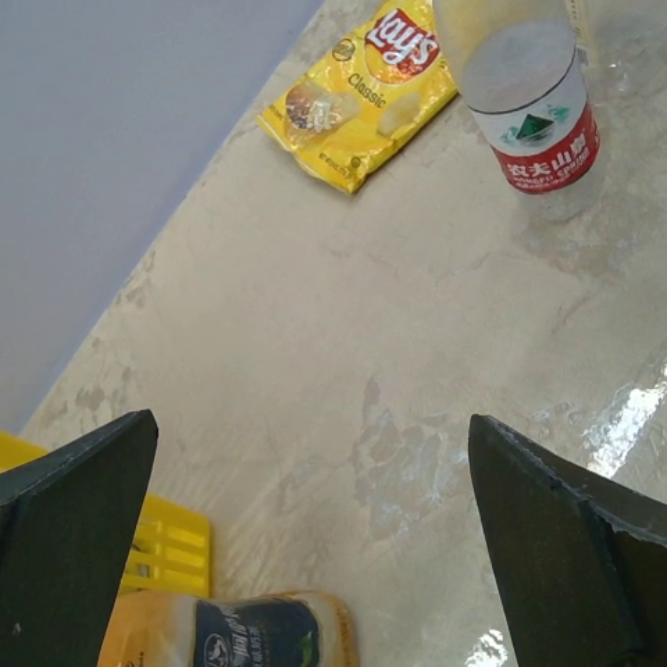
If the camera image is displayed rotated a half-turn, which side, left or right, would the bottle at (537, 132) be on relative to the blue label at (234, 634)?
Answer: left
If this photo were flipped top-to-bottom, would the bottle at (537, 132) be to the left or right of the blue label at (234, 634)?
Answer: right
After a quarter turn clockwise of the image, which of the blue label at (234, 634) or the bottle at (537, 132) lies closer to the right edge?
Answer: the bottle
